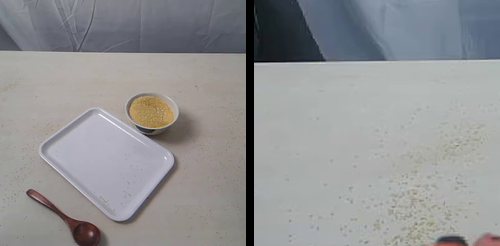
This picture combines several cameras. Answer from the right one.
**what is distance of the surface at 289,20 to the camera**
1.038 m

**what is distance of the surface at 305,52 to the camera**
1.041 m

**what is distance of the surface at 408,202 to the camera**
0.482 m

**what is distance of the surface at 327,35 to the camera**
0.930 m

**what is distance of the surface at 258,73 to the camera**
0.743 m

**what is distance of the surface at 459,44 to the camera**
0.859 m

